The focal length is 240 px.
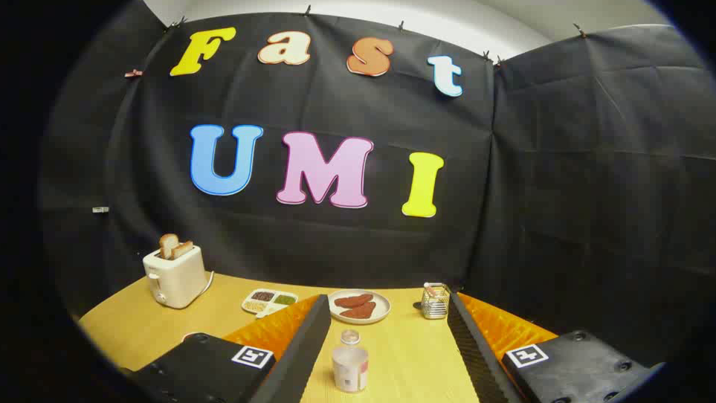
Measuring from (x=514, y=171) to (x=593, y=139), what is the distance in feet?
1.331

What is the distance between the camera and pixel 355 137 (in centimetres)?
92.0

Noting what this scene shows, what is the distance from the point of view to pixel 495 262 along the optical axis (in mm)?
908

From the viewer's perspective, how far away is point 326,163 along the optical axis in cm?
90.5

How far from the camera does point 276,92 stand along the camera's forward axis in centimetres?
85.7

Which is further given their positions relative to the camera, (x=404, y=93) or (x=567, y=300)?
(x=404, y=93)

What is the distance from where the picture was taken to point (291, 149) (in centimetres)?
88.2

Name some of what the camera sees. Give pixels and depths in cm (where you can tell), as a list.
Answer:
- white plate (359, 306): 66.7 cm
- small clear bottle (349, 362)
- small divided dish (269, 301): 62.4 cm
- wooden table (425, 398)
- white toaster (174, 274)

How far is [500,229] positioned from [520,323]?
1.019 metres

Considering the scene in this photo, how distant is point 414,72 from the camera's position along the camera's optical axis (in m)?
0.951

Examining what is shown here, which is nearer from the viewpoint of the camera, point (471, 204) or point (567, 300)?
point (567, 300)

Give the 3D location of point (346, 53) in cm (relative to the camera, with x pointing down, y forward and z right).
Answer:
(-75.6, 90.1, -7.8)

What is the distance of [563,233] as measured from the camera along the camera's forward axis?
629 mm

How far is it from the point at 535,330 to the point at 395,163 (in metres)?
0.910

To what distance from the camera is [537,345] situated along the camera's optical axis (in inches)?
2.25

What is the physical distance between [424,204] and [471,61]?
37.04 inches

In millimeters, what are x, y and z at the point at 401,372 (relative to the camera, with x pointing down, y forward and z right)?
(396, 370, 69)
